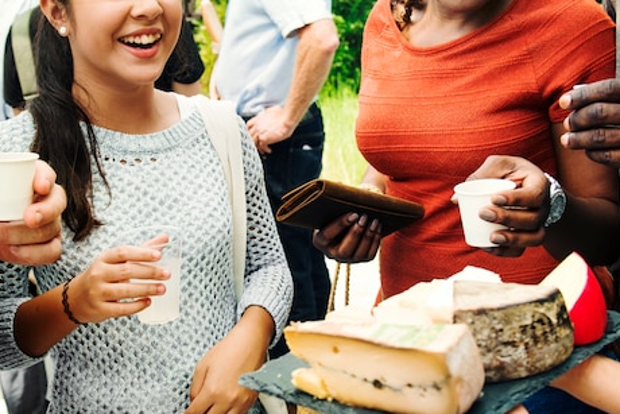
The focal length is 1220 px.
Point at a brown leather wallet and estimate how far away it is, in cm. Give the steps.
Location: (343, 202)
Edges: (282, 201), (423, 211)
Size in pixels = √((423 − 282)² + (211 − 201)²) = 141 px
True size ≈ 17.4 cm
Depth = focal length × true size ÷ size in pixels = 1220 × 17.4 ÷ 141 = 150.6 cm
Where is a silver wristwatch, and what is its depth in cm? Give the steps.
Location: (555, 200)
Edges: (550, 174), (555, 221)
Size in pixels = √((555 − 550)² + (221 − 174)²) = 47 px
True size ≈ 5.4 cm
Depth = focal length × true size ÷ size in pixels = 1220 × 5.4 ÷ 47 = 140.2 cm
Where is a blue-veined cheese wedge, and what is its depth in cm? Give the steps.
Location: (390, 366)
Edges: (291, 352), (483, 380)
Size in pixels = √((483 − 291)² + (380 − 352)²) = 194 px
True size ≈ 17.1 cm
Depth = focal length × true size ÷ size in pixels = 1220 × 17.1 ÷ 194 = 107.5 cm
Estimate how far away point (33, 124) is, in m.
1.416
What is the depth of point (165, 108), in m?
1.510
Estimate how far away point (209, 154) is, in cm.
149.0
